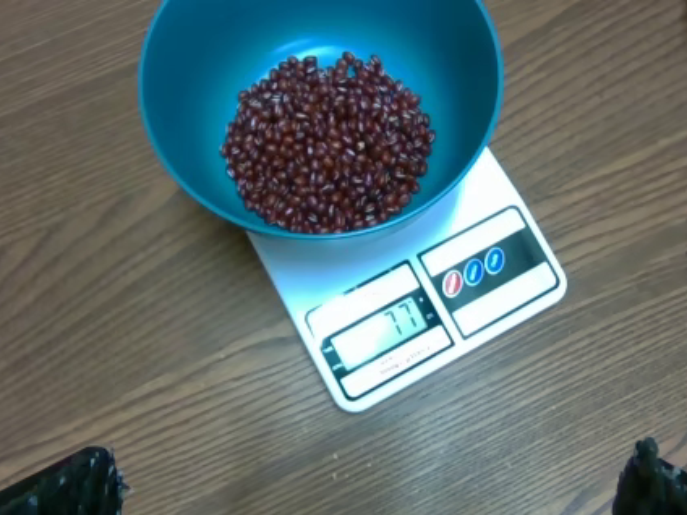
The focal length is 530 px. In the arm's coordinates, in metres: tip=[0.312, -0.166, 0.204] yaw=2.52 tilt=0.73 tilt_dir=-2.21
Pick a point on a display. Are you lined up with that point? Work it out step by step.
Display: pixel (384, 329)
Spot straight below the gripper: (366, 453)
Gap right in the image ~ 0.009 m
Gap up in the image ~ 0.068 m
Image right, in the arm's axes = (cos(yaw), sin(yaw)) = (cos(2.52), sin(2.52)) = (-0.813, 0.582)
Image up, in the arm's axes = (-sin(yaw), cos(yaw)) = (-0.582, -0.813)
Move = gap right * image right + gap up * image up = 0.009 * (-0.813, 0.582) + 0.068 * (-0.582, -0.813) = (-0.047, -0.050) m
Goal = tip + move = (0.312, -0.166) + (-0.047, -0.050) = (0.265, -0.216) m
Distance to move = sqrt((-0.047)**2 + (-0.050)**2) = 0.069 m
Lined up (within 0.02 m)? 0.069 >= 0.02, so no
